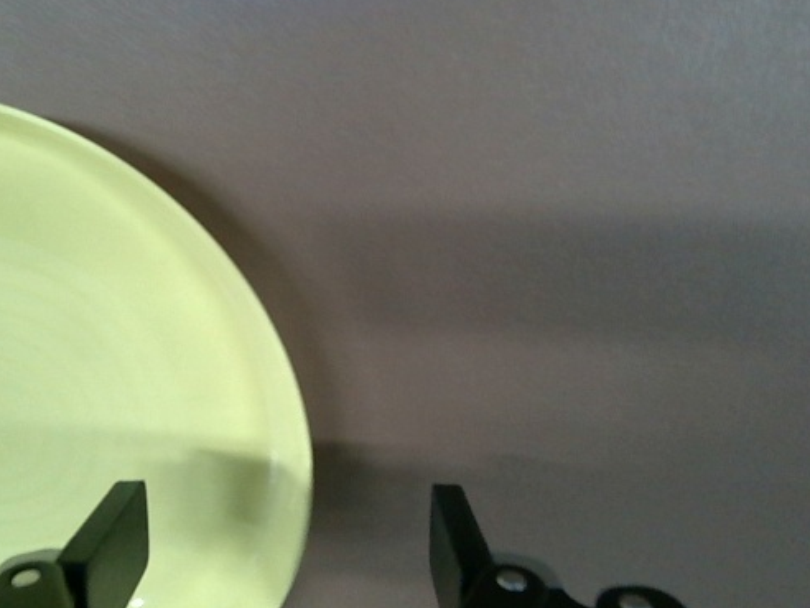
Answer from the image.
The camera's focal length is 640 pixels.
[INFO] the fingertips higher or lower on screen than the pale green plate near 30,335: Lower.
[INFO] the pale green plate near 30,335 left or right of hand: Left.
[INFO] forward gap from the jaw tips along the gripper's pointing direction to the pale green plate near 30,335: 0.013m.
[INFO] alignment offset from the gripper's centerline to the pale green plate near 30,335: Left 0.072m, up 0.044m.
